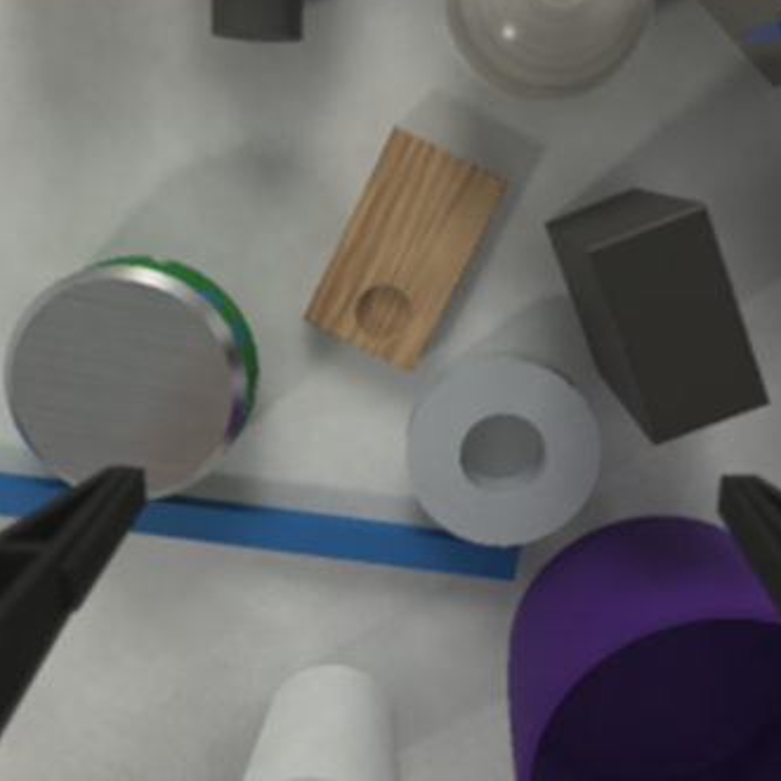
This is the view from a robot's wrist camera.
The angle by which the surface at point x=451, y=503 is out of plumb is 90°.
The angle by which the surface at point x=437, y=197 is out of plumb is 90°.
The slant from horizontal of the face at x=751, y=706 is 0°.
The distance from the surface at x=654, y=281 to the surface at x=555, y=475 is 110 mm.
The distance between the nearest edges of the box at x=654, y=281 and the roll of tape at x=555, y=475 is 10 mm.
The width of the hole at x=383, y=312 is 21 mm.
